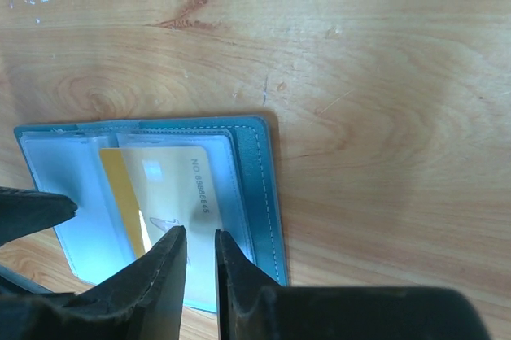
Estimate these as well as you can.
**If the image were mistakenly rotated 180 degrees, which side of centre would the card holder near (96, 162) land on, right or left? Format: JSON**
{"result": "right"}

**To centre the card holder near (96, 162) in view, should the wrist camera pan right or left? Format: JSON**
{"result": "left"}

